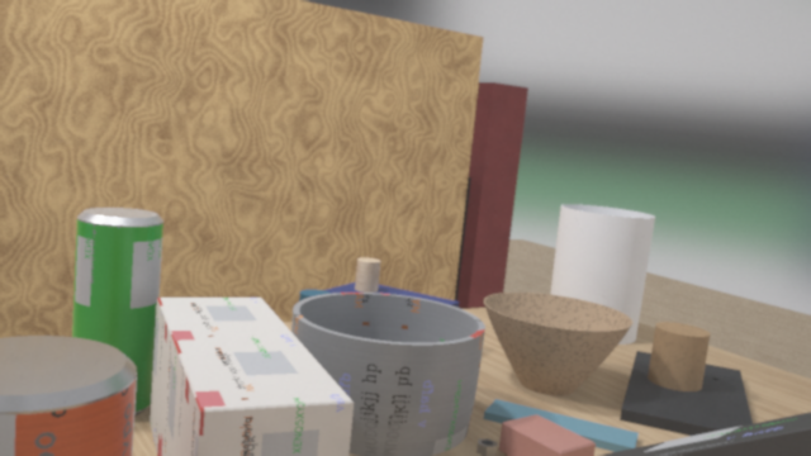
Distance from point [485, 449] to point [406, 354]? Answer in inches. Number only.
4
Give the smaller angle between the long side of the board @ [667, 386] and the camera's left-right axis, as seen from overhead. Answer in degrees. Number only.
69
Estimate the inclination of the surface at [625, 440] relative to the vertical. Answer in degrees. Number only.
88
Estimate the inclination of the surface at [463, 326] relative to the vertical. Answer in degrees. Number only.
0
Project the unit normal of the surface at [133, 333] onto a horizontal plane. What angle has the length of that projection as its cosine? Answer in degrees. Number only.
0
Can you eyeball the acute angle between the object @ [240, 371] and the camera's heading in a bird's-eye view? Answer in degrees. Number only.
24
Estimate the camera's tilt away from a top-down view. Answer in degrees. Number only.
82
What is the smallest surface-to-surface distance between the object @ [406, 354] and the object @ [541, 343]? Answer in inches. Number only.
2
